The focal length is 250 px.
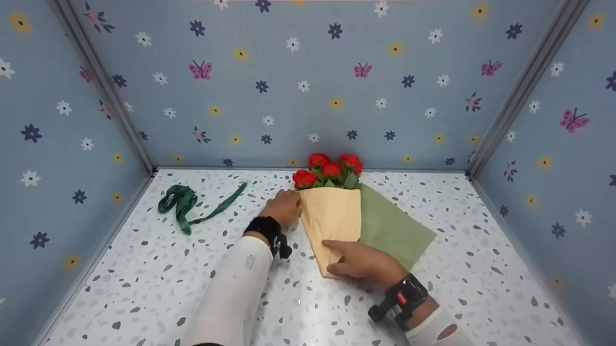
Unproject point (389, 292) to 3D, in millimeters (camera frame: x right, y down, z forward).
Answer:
(151, 236, 512)

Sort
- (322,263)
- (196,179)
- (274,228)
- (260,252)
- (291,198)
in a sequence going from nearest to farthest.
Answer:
(260,252)
(274,228)
(322,263)
(291,198)
(196,179)

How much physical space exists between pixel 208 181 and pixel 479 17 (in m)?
0.916

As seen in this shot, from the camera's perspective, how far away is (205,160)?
3.081ft

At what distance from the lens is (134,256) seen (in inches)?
25.62

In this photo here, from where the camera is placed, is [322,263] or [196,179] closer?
[322,263]

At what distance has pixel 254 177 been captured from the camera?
0.879 metres

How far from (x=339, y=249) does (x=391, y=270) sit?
0.147 metres

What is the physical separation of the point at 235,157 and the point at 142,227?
0.359 metres

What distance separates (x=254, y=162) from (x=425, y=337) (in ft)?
2.393

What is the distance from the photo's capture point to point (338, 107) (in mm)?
803

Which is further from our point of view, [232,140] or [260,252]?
[232,140]

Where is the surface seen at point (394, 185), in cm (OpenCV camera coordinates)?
(27.2, 3.2, 87.3)

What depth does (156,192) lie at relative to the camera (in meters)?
0.814

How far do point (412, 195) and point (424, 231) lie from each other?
14.5cm

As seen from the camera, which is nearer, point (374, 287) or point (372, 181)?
point (374, 287)

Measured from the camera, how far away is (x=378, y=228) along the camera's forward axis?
738 mm

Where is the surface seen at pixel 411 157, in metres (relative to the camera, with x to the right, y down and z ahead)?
(0.355, -0.070, 0.935)

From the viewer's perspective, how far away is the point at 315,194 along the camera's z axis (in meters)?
0.791

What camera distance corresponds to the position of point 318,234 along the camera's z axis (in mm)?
708

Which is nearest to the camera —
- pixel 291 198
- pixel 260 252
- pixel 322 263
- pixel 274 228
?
pixel 260 252

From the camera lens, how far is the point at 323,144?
892 mm

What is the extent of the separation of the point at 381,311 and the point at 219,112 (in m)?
0.717
